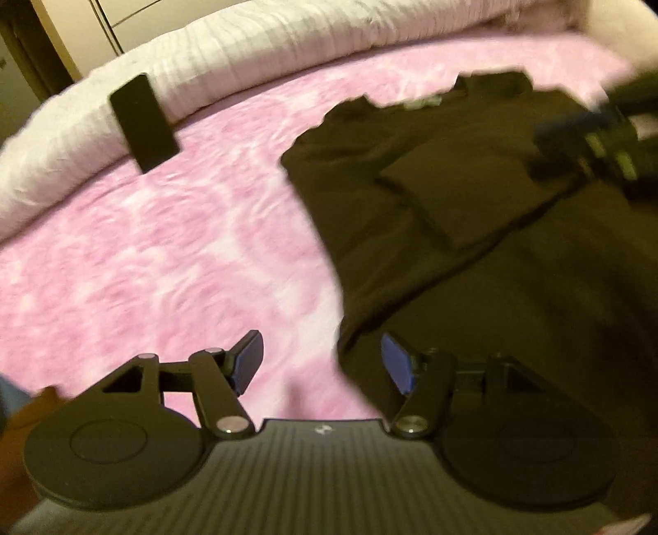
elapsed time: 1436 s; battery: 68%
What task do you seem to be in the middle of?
I seem to be folding or arranging a dark garment on a bed.
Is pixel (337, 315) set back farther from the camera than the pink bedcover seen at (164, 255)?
No
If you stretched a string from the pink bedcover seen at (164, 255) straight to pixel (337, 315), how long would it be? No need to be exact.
About 178 mm
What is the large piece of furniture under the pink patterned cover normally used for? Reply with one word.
Sleeping
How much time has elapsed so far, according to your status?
The elapsed time is 1436 s.
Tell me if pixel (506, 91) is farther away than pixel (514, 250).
Yes
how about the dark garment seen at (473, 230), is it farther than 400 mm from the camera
No
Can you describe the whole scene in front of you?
A dark garment is spread on a bed with a pink and white patterned cover, and a rolled or bunched pale quilt runs along the far side. Your gripper's two dark fingers are at the bottom of the view, and another dark device reaches in from the right.
